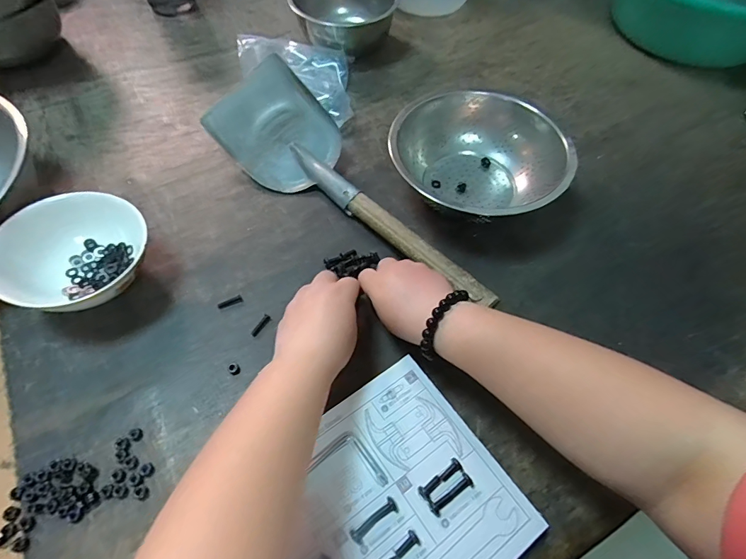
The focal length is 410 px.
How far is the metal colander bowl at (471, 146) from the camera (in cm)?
48.6
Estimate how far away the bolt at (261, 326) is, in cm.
41.0
